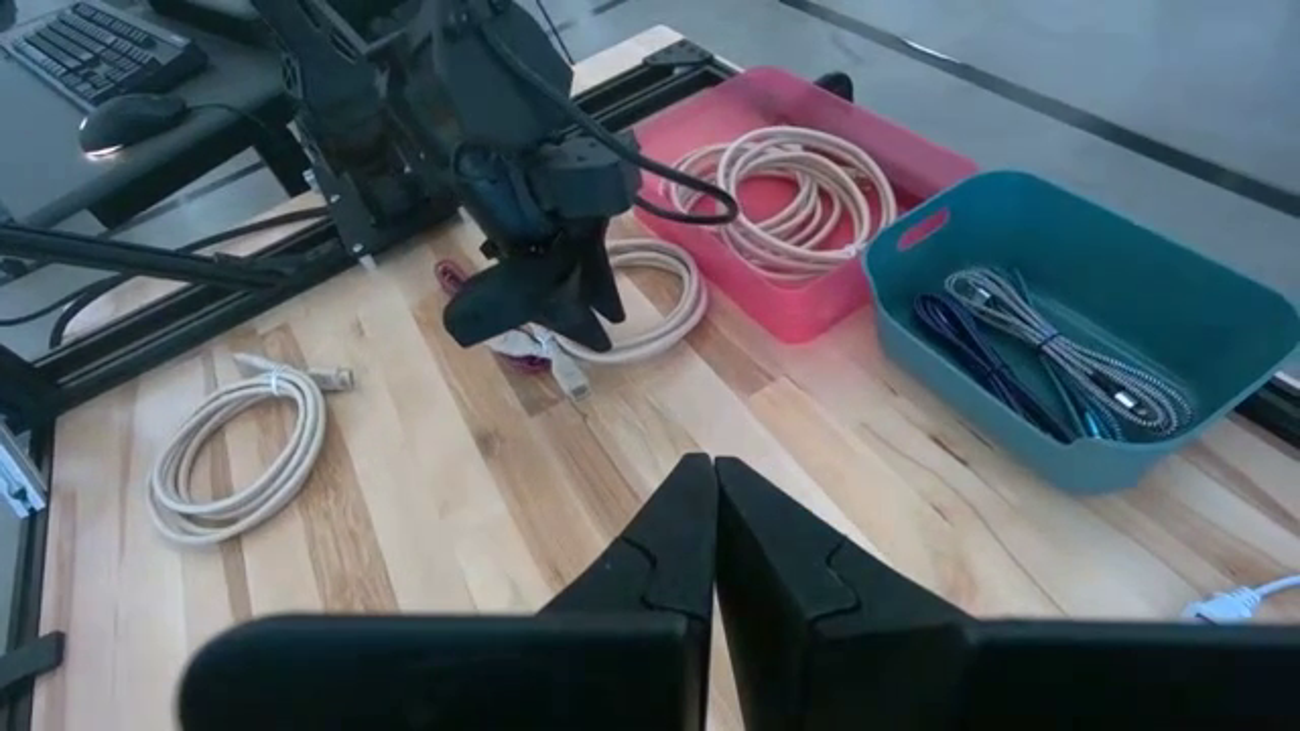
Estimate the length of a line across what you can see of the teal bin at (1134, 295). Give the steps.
Real size ≈ 15.4 cm
Edge pixels: (981, 431), (1134, 226)
Apparent size = √((1134 - 981)² + (431 - 226)²) = 256 px
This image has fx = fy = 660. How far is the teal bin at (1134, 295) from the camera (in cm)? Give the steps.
Distance = focal length · real size / apparent size = 660 · 15.4 / 256 = 39.7 cm
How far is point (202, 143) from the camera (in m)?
0.795
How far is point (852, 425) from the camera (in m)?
0.437
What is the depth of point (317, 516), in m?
0.474
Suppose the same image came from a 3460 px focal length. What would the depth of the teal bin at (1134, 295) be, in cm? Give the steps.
Distance = focal length · real size / apparent size = 3460 · 15.4 / 256 = 208.1 cm
